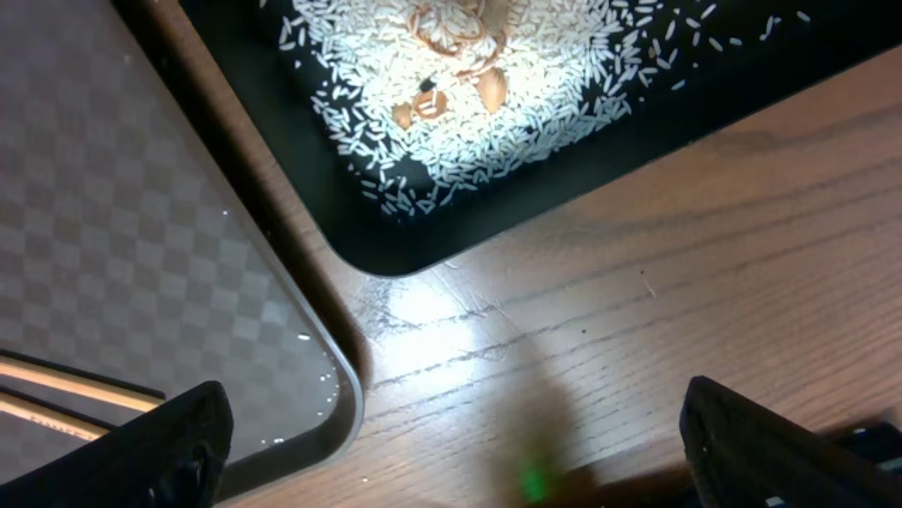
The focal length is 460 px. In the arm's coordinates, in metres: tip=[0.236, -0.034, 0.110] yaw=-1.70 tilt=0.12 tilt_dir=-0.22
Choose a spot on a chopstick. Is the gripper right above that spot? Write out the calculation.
Chopstick: pixel (33, 373)
Going straight down, the gripper lands at: (445, 245)
Gap right in the picture ~ -0.214 m
Gap up in the picture ~ -0.069 m
Picture right, in the arm's axes = (cos(yaw), sin(yaw)) = (cos(-1.70), sin(-1.70)) = (-0.129, -0.992)
Picture up, in the arm's axes = (-sin(yaw), cos(yaw)) = (0.992, -0.129)
Move = gap right * picture right + gap up * picture up = -0.214 * (-0.129, -0.992) + (-0.069) * (0.992, -0.129) = (-0.041, 0.221) m
Target = tip + move = (0.236, -0.034) + (-0.041, 0.221) = (0.195, 0.187) m
Distance to move = sqrt((-0.041)**2 + 0.221**2) = 0.225 m
Lined up (within 0.02 m)? 0.225 >= 0.02, so no
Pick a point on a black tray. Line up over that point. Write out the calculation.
Black tray: pixel (737, 83)
Going straight down, the gripper lands at: (445, 245)
Gap right in the picture ~ 0.115 m
Gap up in the picture ~ 0.071 m
Picture right, in the arm's axes = (cos(yaw), sin(yaw)) = (cos(-1.70), sin(-1.70)) = (-0.129, -0.992)
Picture up, in the arm's axes = (-sin(yaw), cos(yaw)) = (0.992, -0.129)
Move = gap right * picture right + gap up * picture up = 0.115 * (-0.129, -0.992) + 0.071 * (0.992, -0.129) = (0.056, -0.123) m
Target = tip + move = (0.236, -0.034) + (0.056, -0.123) = (0.292, -0.157) m
Distance to move = sqrt(0.056**2 + (-0.123)**2) = 0.135 m
Lined up to begin with (within 0.02 m)? 0.135 >= 0.02, so no
